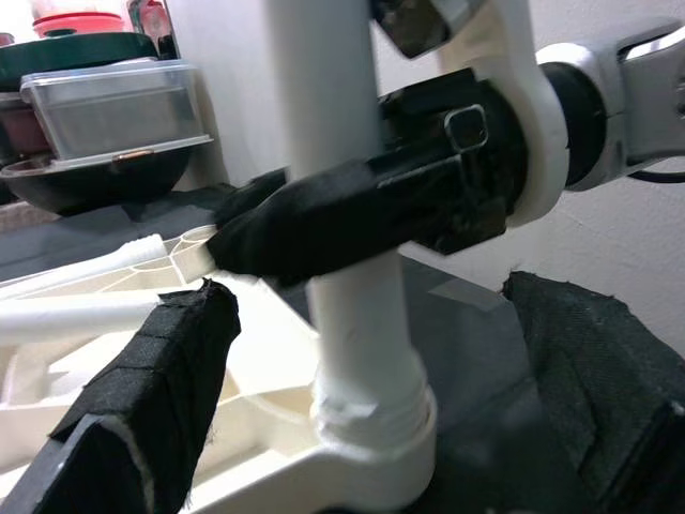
Depth estimate for point [199, 342], please.
(A) 13 cm (B) 8 cm (C) 5 cm
(B)
How much distance separates the camera from the upright leg at [362, 321]?
(A) 8 cm (B) 17 cm
(B)
I need to know which of point [355, 488] and point [527, 320] is farther from the camera.
(A) point [355, 488] (B) point [527, 320]
(A)
depth check: point [131, 177] beyond point [347, 319]?
(A) No (B) Yes
(B)
Let me check the distance from point [527, 320] to the upright leg at [362, 321].
(A) 5 cm (B) 29 cm (C) 9 cm (D) 16 cm
(C)
Tell me the distance from the camera to point [606, 486].
(A) 10 cm (B) 7 cm
(B)
In this image, is point [642, 431] over 3 cm away from the camera?
(A) No (B) Yes
(B)
